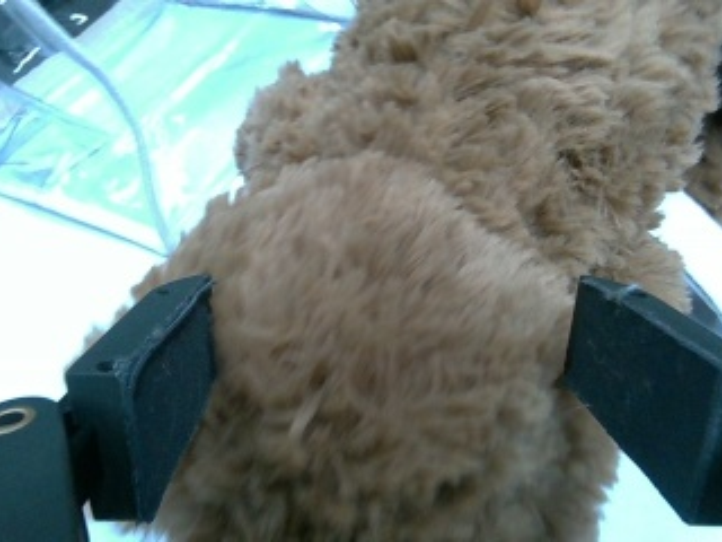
Query: Next: the round brown bulge @ column 402, row 339 or the point at column 177, row 50, which is closer to the camera?
Result: The closer one is the round brown bulge @ column 402, row 339.
Query: Estimate how far the round brown bulge @ column 402, row 339 lies from the point at column 55, row 195 in the physical scene. In inches, please. Roughly is fine.
Result: Around 12 inches, point to point.
Query: does the camera sit more than 20 inches from the point at column 639, row 520
Return a boolean.
Result: false
Query: Depth estimate for the point at column 395, row 357, please. In inches, please. Roughly is fine.
Result: Depth: 4 inches.
Query: How far is the point at column 283, row 382 from me, looking through this camera? In inches, please. Roughly is fine.
Result: The depth is 4 inches.
Query: In terms of distance from the camera, does the point at column 55, row 195 exceed the point at column 477, row 405? Return a boolean.
Result: true
Query: What's the depth to the point at column 186, row 317? In inches, please. Roughly is fine.
Result: I'd estimate 3 inches.
Query: How far do you reckon the point at column 186, row 317 is from the point at column 177, row 50? In inches, please. Roughly is fine.
Result: It comes to 15 inches.
